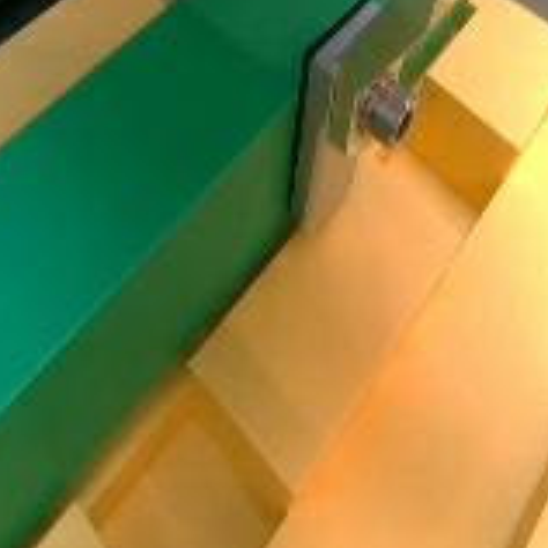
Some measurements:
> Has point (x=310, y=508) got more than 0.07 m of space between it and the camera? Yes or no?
Yes
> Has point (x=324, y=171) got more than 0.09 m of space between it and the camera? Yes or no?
Yes
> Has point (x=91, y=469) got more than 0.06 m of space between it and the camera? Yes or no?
Yes
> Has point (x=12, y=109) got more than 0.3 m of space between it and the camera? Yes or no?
No
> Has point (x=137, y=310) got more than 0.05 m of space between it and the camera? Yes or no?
Yes
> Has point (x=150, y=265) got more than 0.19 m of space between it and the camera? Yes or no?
No
